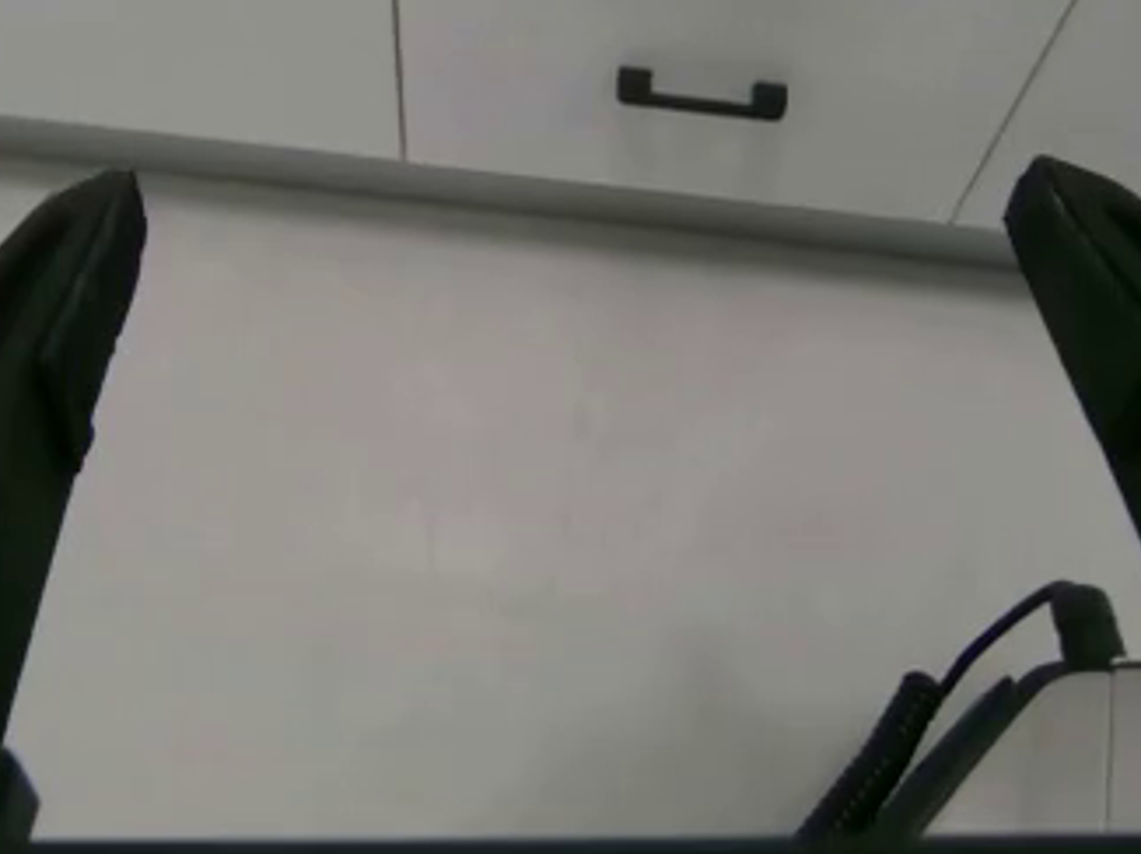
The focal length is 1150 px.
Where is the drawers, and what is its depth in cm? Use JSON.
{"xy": [736, 15], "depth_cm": 62.7}
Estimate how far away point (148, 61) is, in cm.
71.0
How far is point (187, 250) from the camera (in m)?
0.82
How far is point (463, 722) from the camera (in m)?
0.64
